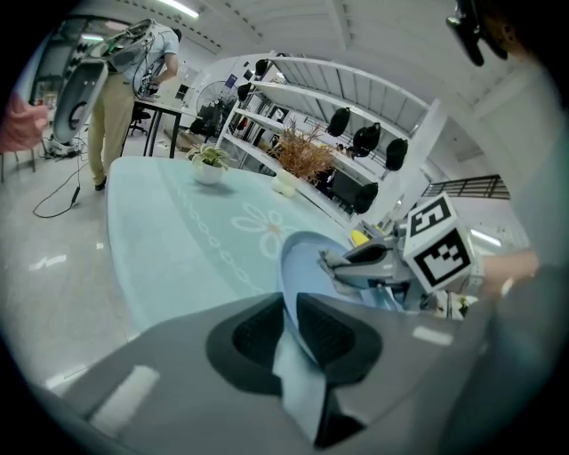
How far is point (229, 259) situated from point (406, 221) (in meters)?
0.241

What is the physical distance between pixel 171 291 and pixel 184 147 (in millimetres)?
3219

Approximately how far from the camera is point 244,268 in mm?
149

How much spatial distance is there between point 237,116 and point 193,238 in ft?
20.673

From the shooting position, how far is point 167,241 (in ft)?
0.373

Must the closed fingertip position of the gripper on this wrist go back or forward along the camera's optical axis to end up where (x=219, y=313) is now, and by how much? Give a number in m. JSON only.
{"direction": "back", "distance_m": 0.045}

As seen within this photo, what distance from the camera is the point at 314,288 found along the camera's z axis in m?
0.177

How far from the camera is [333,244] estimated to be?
277 millimetres

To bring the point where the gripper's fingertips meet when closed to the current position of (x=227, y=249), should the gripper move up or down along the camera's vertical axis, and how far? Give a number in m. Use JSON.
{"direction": "up", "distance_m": 0.024}

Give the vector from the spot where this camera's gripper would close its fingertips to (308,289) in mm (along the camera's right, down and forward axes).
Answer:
(18, 32, 58)

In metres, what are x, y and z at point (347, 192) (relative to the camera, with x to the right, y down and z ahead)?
(0.748, -0.430, 1.601)

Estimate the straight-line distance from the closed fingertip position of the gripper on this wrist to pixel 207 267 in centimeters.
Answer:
9.3

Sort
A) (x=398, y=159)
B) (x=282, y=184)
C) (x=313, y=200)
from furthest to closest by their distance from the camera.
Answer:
1. (x=313, y=200)
2. (x=398, y=159)
3. (x=282, y=184)

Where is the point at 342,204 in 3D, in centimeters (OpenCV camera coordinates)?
(72.3, -28.2, 170.0)

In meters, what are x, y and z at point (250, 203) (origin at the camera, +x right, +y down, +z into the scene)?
(-0.085, -0.051, 0.288)

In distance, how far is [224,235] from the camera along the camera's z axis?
0.562ft

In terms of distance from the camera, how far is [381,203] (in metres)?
1.259

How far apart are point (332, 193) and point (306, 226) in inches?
59.09

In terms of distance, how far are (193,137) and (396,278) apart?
405.2cm

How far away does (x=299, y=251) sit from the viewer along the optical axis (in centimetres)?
21.7

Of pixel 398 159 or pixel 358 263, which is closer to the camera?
pixel 358 263

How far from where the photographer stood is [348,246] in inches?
16.99

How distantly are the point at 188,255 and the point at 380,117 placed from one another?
2.130 m

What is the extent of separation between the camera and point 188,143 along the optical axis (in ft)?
7.429

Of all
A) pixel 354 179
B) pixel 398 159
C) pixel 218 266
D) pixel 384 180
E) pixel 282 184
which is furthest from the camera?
pixel 354 179

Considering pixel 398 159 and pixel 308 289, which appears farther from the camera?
pixel 398 159
